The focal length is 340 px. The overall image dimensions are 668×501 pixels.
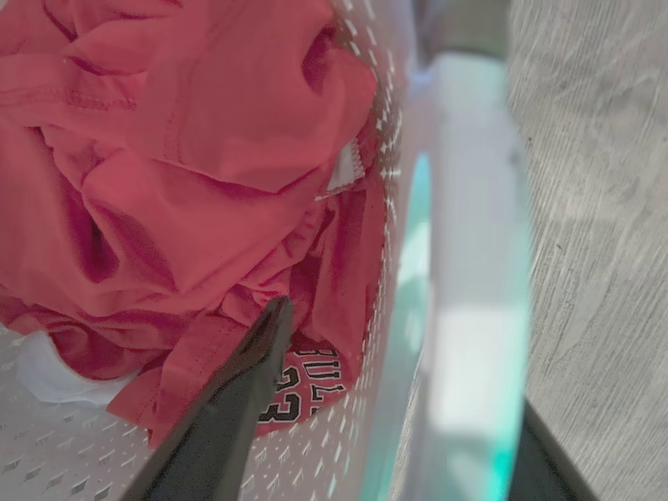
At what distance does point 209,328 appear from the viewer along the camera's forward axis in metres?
0.185

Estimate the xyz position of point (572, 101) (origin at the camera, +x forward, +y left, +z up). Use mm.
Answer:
(172, -127, 79)

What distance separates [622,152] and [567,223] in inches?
1.84

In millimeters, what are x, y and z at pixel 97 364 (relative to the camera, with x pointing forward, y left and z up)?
(202, 136, -66)

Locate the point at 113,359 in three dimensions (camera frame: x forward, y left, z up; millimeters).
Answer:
(203, 127, -63)

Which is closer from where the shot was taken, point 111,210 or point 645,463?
point 111,210

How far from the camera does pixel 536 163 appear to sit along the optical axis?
0.595 ft

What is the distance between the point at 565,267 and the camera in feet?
0.629

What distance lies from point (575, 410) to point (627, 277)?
92 millimetres

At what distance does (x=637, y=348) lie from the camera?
19.4 cm

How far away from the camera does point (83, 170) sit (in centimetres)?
16.3

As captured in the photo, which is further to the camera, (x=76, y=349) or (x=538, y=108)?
(x=76, y=349)

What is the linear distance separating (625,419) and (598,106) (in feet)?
0.639

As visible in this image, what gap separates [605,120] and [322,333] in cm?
18.8

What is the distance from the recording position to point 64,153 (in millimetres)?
162

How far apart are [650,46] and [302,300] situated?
224 millimetres

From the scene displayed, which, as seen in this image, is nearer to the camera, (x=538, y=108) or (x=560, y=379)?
(x=538, y=108)

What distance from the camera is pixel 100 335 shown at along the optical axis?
202mm

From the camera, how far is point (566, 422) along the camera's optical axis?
0.213 metres

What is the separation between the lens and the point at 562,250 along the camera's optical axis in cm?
19.0

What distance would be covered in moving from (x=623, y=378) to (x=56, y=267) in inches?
12.88
